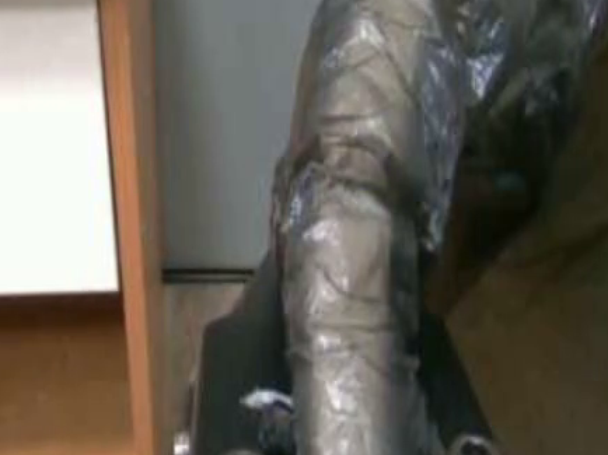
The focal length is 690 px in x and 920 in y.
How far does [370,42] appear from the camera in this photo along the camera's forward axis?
13.3cm

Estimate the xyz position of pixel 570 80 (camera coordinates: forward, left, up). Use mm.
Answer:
(181, -65, 26)

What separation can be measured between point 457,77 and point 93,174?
22.9 centimetres

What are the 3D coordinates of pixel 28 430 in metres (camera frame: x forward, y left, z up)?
(0.551, 0.231, -0.128)

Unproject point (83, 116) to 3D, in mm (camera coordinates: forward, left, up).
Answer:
(314, 102, 38)

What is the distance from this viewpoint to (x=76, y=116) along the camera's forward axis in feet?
1.027

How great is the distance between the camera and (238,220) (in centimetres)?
73.7

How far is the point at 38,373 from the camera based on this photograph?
589 millimetres

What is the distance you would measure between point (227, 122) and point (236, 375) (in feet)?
1.861

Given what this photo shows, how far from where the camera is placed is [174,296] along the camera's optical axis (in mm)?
757

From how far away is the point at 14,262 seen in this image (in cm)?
34.5

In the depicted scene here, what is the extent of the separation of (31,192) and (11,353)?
31.7 centimetres

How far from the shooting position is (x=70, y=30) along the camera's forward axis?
293 millimetres

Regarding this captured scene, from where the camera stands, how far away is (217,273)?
0.771 m

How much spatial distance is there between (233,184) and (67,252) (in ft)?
1.218

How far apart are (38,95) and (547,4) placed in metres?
0.223

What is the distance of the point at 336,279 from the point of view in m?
0.111
